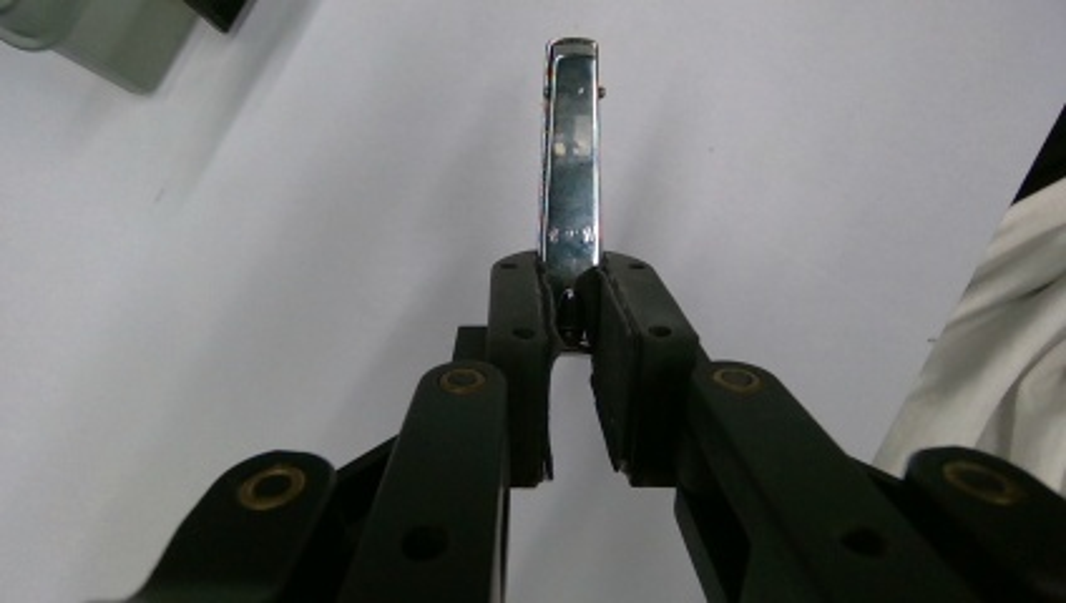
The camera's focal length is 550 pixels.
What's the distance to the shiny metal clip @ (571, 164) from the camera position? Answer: 3.7 in
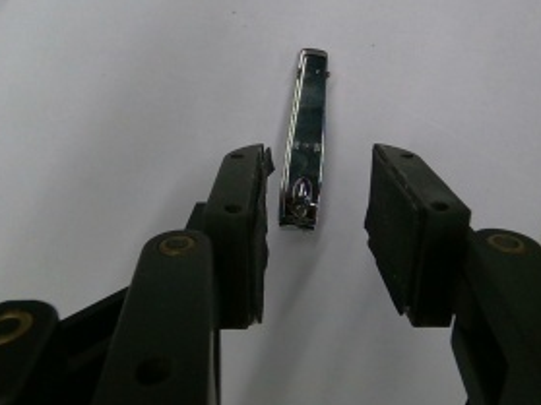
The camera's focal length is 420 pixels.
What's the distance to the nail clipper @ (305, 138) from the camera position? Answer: 5.0 in
